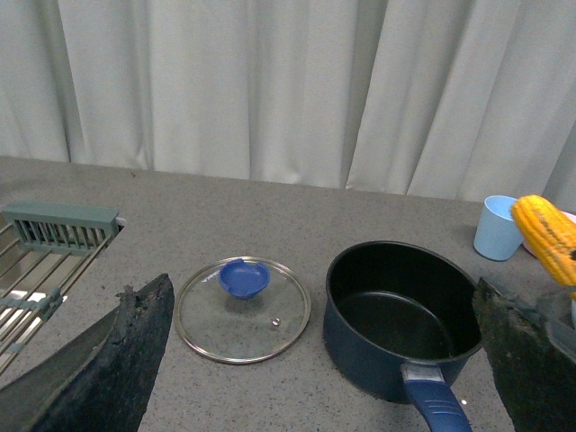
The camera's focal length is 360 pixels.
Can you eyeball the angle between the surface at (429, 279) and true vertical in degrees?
2
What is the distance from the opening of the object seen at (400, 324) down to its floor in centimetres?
8.0
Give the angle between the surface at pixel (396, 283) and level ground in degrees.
88
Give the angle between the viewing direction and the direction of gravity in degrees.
57
